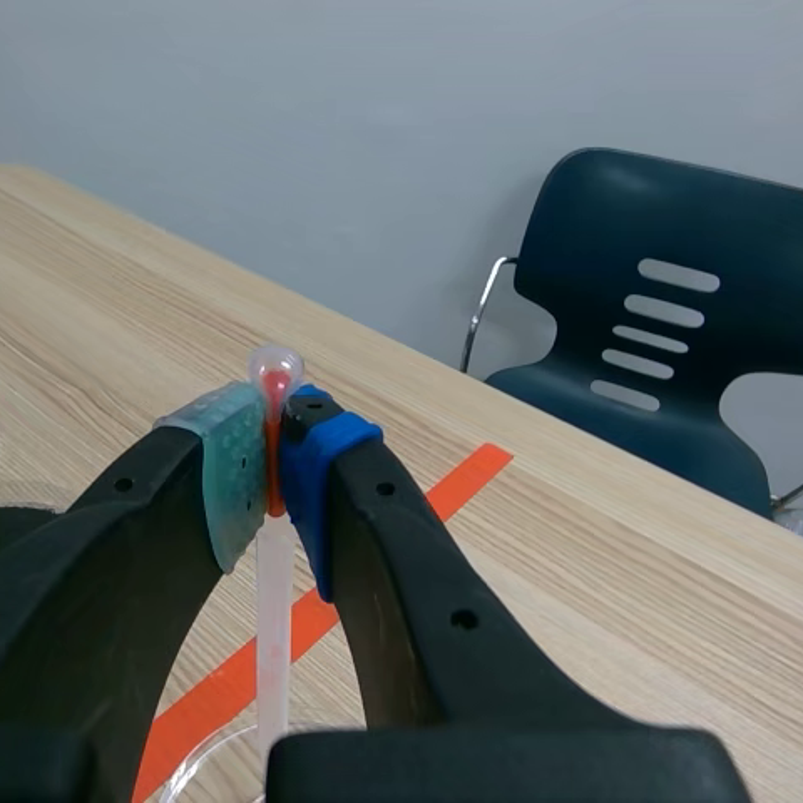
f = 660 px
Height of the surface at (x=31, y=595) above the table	0.182 m
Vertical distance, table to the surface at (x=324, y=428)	0.176 m
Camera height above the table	0.237 m
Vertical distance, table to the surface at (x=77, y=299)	0.000 m
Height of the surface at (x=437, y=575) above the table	0.184 m
